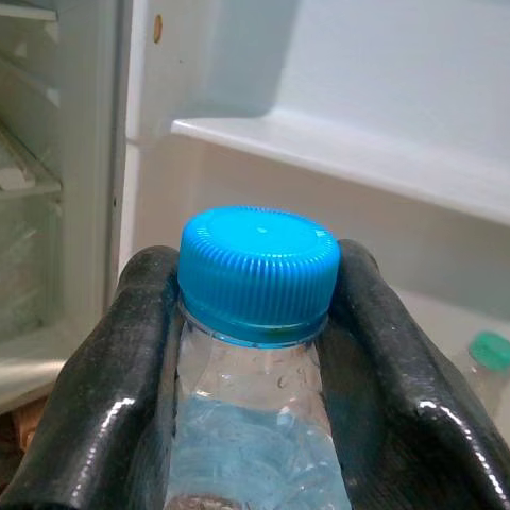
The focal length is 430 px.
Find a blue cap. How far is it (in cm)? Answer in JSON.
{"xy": [257, 268], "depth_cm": 6.8}
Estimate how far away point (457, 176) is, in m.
0.294
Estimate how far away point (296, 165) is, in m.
0.293
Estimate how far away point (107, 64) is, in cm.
38.4
